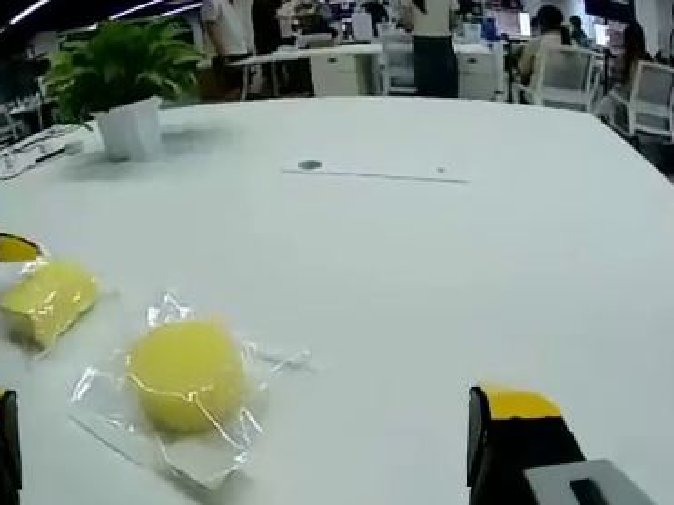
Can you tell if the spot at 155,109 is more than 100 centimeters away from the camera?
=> No.
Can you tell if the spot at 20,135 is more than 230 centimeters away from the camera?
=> Yes.
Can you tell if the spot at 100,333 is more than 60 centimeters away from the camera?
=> No.
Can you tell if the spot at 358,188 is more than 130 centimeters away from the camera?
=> No.
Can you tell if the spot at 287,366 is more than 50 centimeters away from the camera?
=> No.
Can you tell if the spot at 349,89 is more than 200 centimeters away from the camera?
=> Yes.
